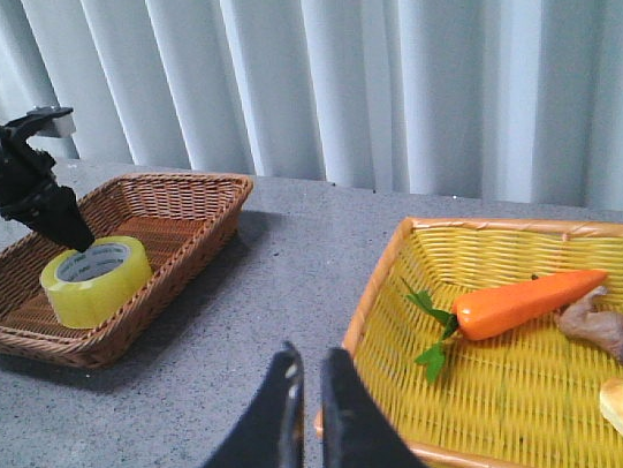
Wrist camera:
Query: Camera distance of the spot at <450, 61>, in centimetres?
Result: The camera is 70.1 centimetres from the spot at <450, 61>.
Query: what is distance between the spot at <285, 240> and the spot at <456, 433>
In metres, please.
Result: It's about 0.357 metres.
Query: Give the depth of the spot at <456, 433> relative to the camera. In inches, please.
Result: 16.4 inches from the camera.
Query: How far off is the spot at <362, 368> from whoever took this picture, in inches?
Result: It's roughly 16.9 inches from the lens.
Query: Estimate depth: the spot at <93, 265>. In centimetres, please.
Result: Roughly 64.9 centimetres.
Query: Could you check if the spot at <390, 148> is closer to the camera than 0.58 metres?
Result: No
